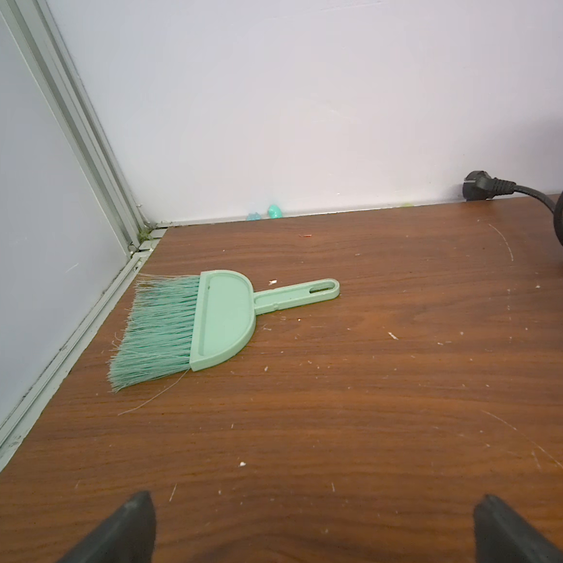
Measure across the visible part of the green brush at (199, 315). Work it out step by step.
Actual size ≈ 19.3 cm
Endpoints: (124, 334), (337, 282)
Size in pixels = √((337 - 124)² + (334 - 282)²) = 219 px
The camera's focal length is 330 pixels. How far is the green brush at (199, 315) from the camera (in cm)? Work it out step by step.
Depth = focal length × actual size / size in pixels = 330 × 19.3 / 219 = 29.1 cm
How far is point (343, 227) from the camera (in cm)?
38.9
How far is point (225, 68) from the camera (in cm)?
37.3
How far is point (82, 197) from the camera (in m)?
0.393
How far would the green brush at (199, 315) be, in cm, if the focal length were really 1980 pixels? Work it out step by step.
Depth = focal length × actual size / size in pixels = 1980 × 19.3 / 219 = 174.5 cm
